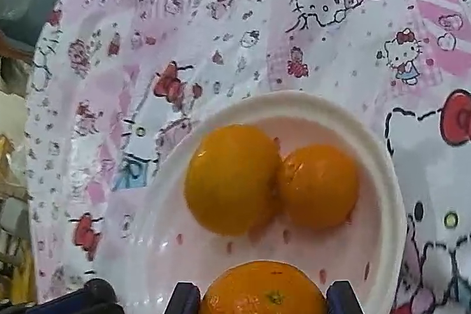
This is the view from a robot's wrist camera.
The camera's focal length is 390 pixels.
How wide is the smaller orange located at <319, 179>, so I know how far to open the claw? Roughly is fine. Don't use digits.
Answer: forty-two millimetres
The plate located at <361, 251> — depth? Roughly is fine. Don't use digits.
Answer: one hundred ninety-four millimetres
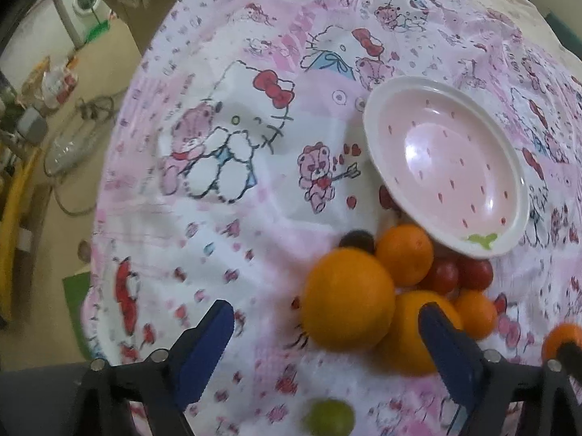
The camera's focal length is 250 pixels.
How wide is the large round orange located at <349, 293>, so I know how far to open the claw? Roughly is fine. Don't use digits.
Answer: fifty-two millimetres
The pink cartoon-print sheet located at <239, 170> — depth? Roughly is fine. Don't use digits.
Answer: one hundred sixty-eight millimetres
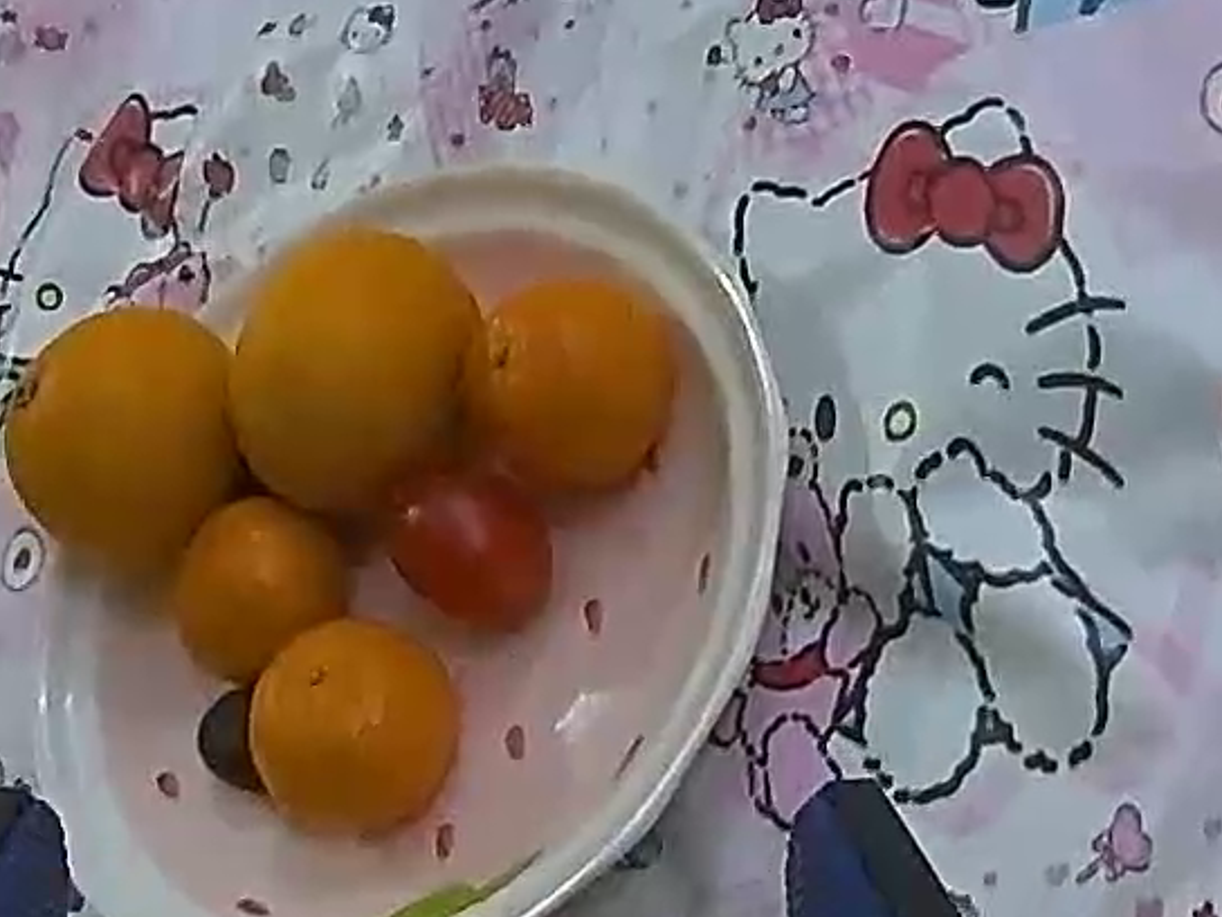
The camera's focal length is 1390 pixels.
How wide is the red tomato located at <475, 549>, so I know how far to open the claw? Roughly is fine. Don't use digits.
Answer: thirty-four millimetres
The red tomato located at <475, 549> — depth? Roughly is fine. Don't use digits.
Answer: two hundred eighty-four millimetres
